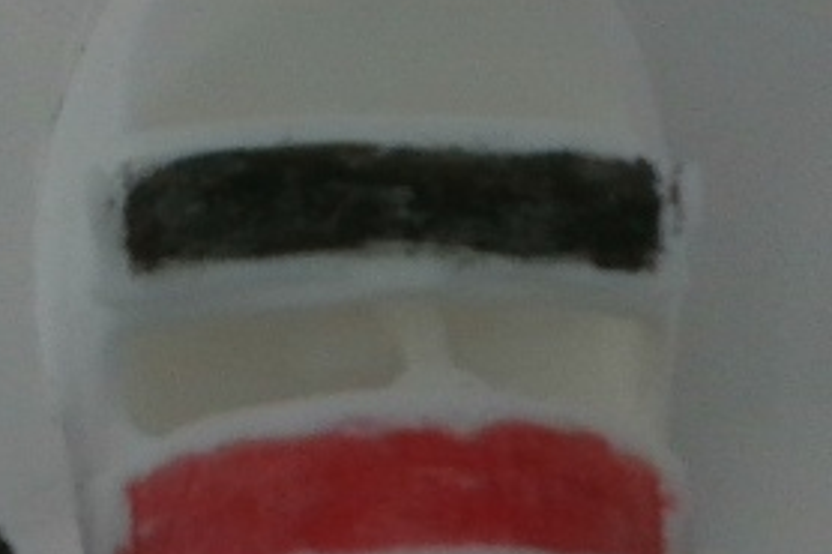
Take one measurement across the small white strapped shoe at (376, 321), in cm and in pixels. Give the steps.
Real size ≈ 6.6 cm
Endpoints: (37, 321), (674, 321)
Apparent size = 674 − 37 = 637 px
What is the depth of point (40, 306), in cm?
13.9
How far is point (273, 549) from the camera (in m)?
0.100
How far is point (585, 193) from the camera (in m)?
0.106
